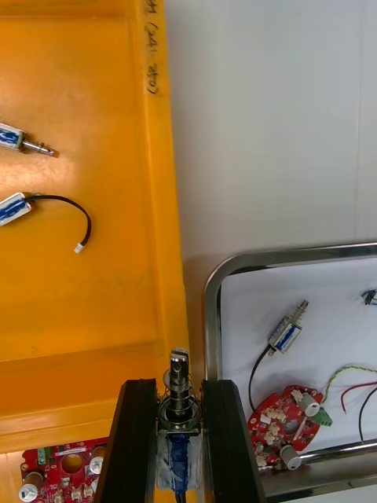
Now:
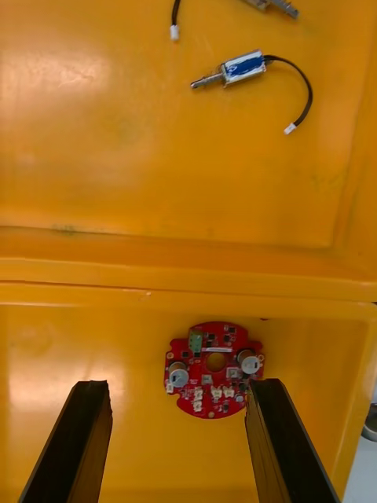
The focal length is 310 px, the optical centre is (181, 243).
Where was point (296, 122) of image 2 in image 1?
[83, 242]
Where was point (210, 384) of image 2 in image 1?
[71, 485]
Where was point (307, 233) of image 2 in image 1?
[129, 331]
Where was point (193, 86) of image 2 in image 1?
out of view
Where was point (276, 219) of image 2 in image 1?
[95, 325]
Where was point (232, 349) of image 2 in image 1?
[85, 448]
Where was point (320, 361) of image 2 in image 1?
hidden
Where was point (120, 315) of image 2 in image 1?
out of view
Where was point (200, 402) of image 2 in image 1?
out of view
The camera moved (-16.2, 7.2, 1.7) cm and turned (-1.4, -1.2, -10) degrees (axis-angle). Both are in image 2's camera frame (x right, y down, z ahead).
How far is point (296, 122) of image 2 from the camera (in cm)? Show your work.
Match in image 1: (83, 242)
Lens distortion: small
Corrected for the turn = (83, 242) rotated by (1.4, 1.2, 10) degrees = (92, 218)
Disparity in x = 92 - 296 = -204 px
Pixels from centre = 92 - 181 = -89 px
Depth = (focal length × move right - pixels from centre × move ahead) / disparity = (310 × (-16.2) - (-89) × 1.7) / (-204) = (-5022 - (-151.3)) / (-204) = -4870.7 / (-204) = 23.9 cm
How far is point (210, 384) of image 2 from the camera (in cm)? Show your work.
Match in image 1: (71, 485)
Lens distortion: small
Corrected for the turn = (71, 485) rotated by (1.4, 1.2, 10) degrees = (42, 450)
Disparity in x = 42 - 210 = -168 px
Pixels from centre = 42 - 181 = -139 px
Depth = (focal length × move right - pixels from centre × move ahead) / disparity = (310 × (-16.2) - (-139) × 1.7) / (-168) = (-5022 - (-236.3)) / (-168) = -4785.7 / (-168) = 28.5 cm
